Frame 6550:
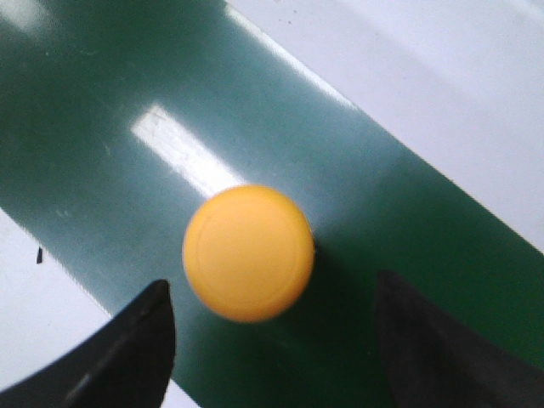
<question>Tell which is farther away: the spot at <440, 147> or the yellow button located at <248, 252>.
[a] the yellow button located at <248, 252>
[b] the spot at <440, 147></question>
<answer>b</answer>
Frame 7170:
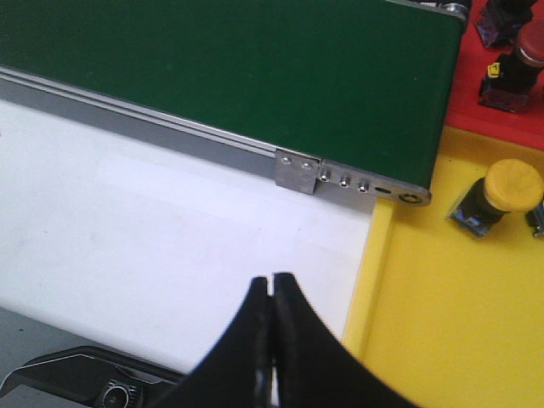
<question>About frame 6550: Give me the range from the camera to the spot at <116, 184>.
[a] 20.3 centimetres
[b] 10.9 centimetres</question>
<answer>a</answer>
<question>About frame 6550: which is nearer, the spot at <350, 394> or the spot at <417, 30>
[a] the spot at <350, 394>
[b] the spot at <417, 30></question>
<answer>a</answer>
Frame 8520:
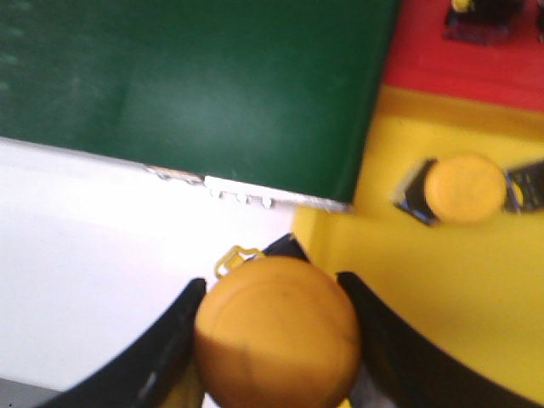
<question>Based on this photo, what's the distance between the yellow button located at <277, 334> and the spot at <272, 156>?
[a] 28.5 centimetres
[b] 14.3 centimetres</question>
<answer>b</answer>
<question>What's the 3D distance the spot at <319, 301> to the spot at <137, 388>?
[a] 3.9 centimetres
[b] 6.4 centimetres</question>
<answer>a</answer>
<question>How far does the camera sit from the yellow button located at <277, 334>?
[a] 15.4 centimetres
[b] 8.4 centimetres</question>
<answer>b</answer>
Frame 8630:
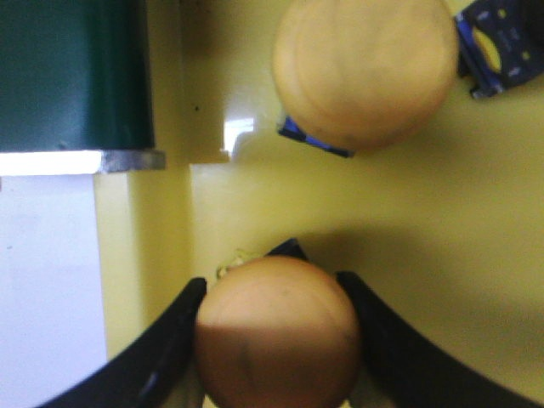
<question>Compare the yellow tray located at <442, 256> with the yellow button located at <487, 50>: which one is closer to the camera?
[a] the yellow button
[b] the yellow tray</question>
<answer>a</answer>
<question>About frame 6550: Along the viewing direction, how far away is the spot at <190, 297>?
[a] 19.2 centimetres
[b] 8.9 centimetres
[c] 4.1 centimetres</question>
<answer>a</answer>
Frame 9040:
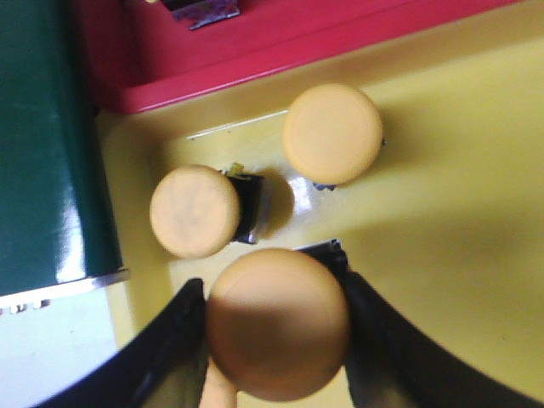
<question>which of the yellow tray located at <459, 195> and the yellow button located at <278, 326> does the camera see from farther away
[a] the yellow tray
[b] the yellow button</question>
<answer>a</answer>
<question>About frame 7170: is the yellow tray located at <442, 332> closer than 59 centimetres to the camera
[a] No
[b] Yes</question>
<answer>b</answer>
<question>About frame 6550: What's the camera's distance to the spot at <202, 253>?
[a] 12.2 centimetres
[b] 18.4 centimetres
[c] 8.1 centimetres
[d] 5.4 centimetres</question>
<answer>a</answer>
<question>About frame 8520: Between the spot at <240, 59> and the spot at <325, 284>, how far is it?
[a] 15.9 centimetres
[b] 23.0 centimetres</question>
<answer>a</answer>
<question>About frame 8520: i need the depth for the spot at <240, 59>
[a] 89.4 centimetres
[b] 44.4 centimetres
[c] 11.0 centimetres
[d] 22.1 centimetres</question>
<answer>d</answer>
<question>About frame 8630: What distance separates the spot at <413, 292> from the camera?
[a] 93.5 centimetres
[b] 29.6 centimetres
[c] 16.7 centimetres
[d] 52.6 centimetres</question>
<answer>c</answer>
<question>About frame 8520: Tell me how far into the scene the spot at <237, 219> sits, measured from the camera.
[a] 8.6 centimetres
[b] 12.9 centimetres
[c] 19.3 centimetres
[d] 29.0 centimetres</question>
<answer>d</answer>
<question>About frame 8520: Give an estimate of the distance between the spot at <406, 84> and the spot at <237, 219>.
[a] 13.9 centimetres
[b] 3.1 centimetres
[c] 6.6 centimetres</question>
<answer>a</answer>
